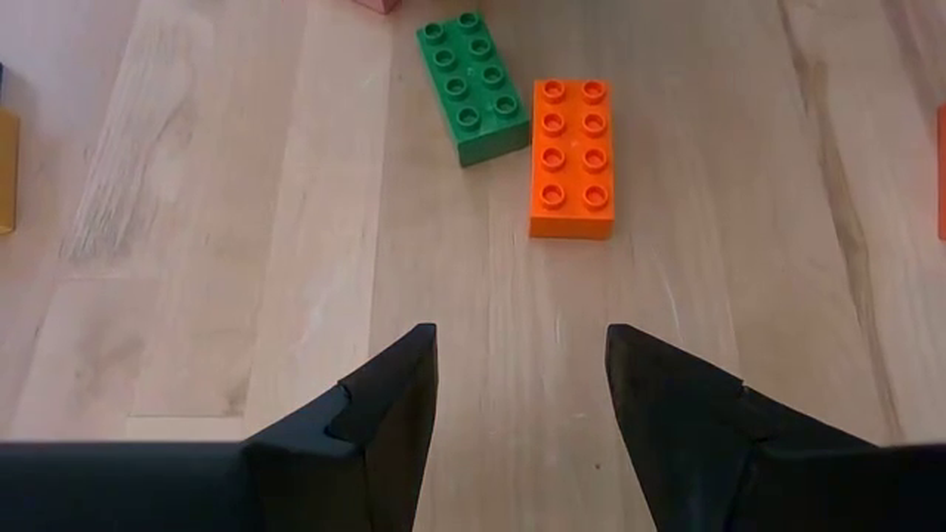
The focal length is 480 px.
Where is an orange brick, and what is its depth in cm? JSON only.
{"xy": [574, 155], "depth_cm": 18.7}
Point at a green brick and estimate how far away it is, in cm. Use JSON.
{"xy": [473, 86], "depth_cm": 20.1}
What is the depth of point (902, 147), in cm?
20.1
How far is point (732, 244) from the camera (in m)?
0.19
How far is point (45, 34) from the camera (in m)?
0.25
